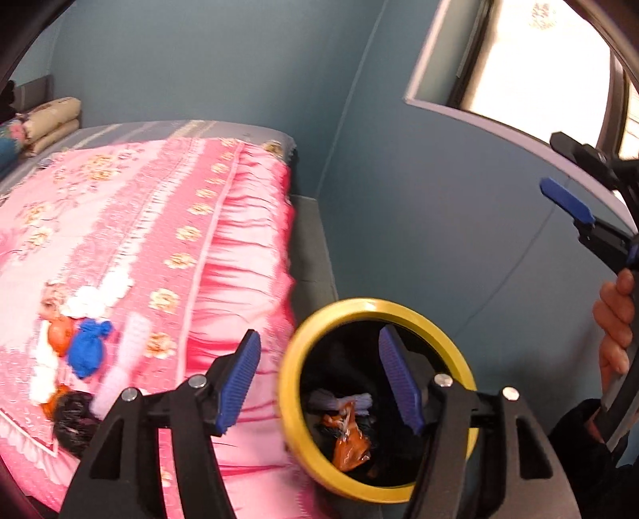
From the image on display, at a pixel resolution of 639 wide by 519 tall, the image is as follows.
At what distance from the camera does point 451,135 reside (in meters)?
0.476

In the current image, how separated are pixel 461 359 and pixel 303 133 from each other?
157.9 cm

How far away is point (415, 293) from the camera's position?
0.587 meters

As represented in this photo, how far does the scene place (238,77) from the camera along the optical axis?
1.112 metres

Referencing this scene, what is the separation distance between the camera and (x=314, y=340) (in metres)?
0.275

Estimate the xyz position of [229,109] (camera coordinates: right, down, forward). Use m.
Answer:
(-0.584, -1.044, 1.253)

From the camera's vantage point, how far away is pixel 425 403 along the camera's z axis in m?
0.069

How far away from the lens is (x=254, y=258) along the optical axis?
440mm

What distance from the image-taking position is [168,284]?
0.340 metres

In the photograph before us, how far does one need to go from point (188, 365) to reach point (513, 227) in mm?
540

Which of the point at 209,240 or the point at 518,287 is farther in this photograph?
the point at 209,240

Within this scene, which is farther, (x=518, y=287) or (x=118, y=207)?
(x=118, y=207)

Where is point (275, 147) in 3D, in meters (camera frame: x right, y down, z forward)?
(-0.182, -0.510, 0.908)

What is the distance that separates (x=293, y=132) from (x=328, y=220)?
659 millimetres

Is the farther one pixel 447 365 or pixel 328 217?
pixel 328 217

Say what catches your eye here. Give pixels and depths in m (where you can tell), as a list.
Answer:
- orange wrapper [352, 438]
- pink bedspread [159, 224]: 0.432 m
- black bag [72, 422]
- yellow-rimmed bin [288, 379]: 0.224 m
- narrow grey floor strip [315, 256]: 1.287 m
- orange bag [59, 337]

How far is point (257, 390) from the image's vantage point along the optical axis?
0.269m

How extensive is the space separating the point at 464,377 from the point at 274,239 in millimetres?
429
